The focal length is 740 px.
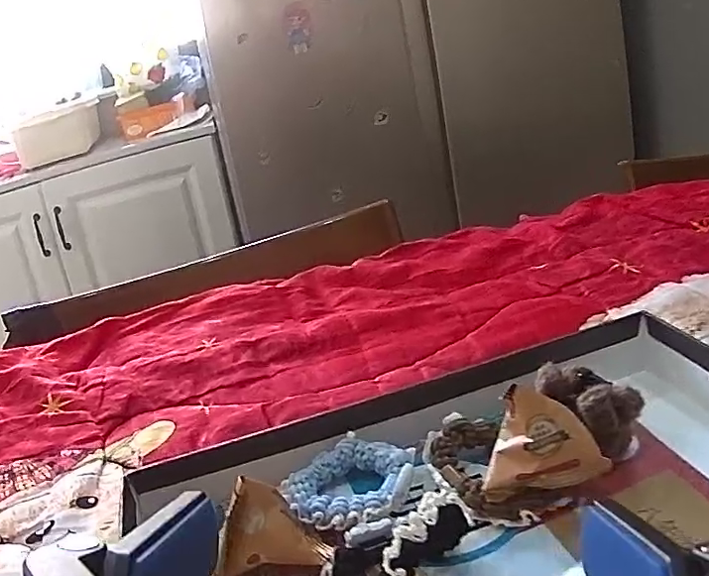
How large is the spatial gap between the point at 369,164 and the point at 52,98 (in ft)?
3.49

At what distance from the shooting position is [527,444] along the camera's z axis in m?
0.32

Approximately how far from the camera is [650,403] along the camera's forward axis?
393mm

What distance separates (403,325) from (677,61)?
125.7 cm

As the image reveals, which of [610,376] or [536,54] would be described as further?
[536,54]

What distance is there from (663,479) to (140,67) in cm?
186.0

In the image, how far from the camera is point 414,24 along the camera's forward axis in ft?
4.74

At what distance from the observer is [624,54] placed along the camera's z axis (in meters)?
1.55

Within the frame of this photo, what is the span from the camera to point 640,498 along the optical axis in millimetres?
324

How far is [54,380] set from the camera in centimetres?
56.9

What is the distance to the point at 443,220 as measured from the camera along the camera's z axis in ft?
5.19

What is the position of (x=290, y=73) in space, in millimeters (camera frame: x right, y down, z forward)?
(-131, -425, 1424)

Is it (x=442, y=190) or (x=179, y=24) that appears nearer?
(x=442, y=190)

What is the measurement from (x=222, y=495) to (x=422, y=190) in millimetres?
1234

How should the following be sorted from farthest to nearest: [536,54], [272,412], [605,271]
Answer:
[536,54] > [605,271] > [272,412]

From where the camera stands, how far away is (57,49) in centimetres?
205.5

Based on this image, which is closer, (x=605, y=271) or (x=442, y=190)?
(x=605, y=271)

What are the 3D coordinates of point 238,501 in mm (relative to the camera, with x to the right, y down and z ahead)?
(-51, 91, 308)

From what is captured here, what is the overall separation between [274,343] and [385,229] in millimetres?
295

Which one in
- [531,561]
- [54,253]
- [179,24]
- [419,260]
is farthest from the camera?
[179,24]

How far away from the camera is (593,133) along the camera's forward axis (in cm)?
159.7

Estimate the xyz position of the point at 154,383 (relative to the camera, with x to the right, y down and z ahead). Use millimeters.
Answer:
(-151, 70, 539)

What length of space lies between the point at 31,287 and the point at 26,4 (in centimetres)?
91.3
